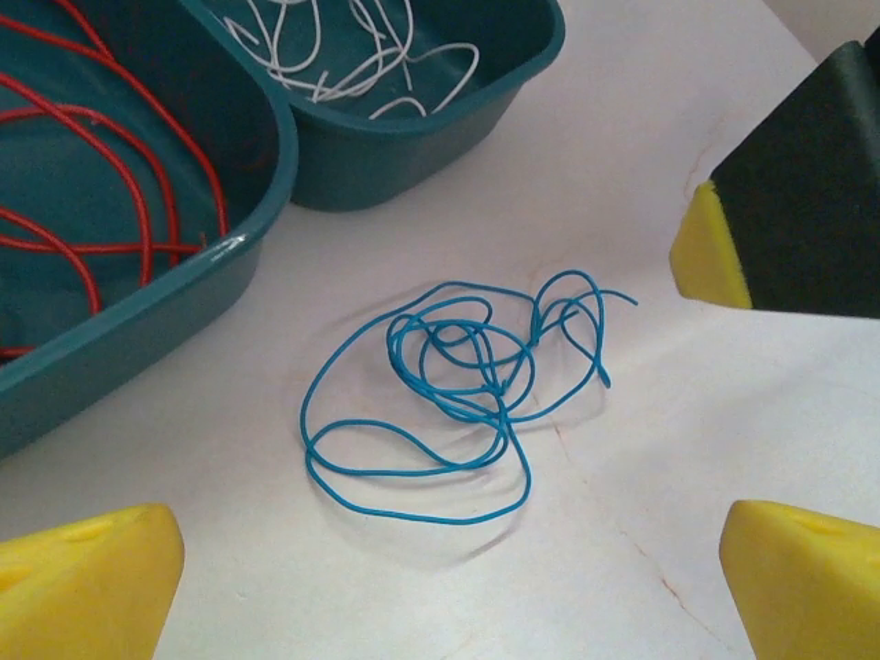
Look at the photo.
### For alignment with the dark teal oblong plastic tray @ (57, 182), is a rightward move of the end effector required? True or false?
false

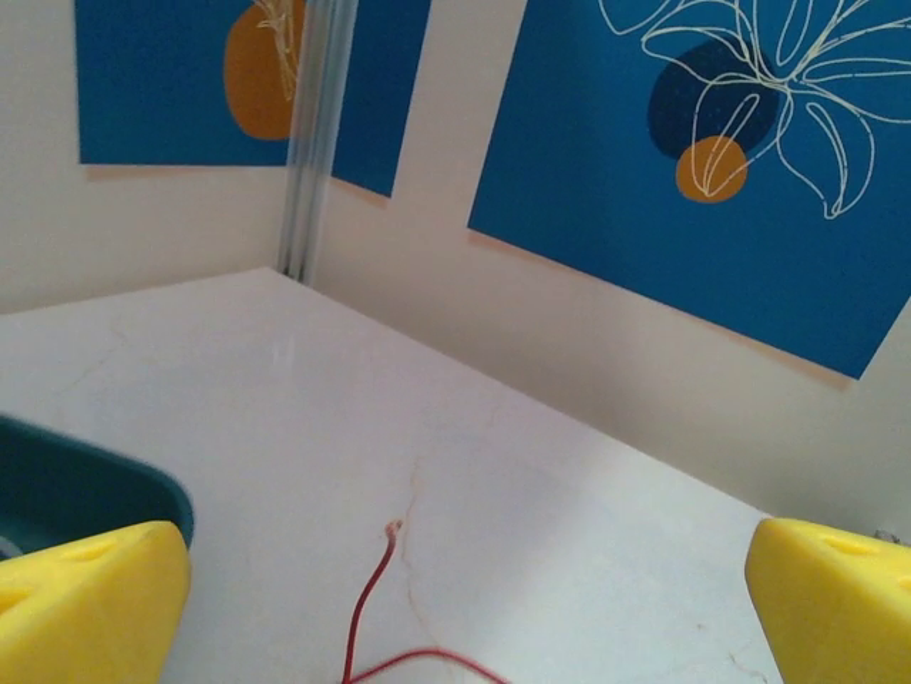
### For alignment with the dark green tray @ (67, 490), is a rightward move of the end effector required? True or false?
false

